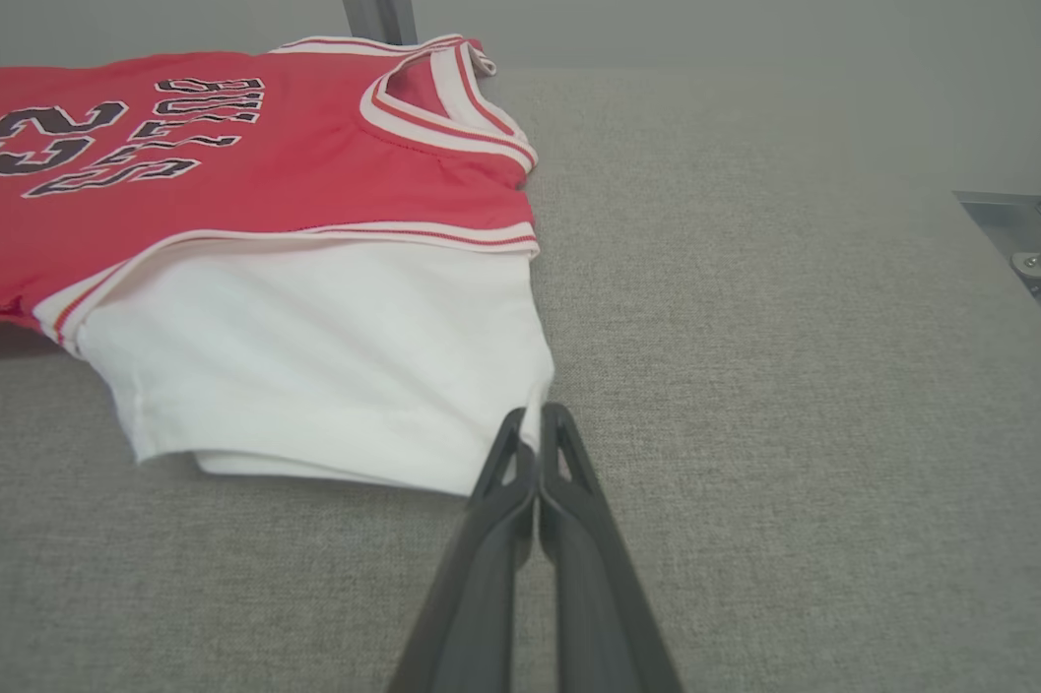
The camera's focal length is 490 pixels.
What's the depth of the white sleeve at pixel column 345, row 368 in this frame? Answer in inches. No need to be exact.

5 in.

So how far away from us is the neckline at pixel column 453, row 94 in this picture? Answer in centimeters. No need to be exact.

24 cm.

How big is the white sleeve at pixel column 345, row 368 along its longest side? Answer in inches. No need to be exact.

5 in.

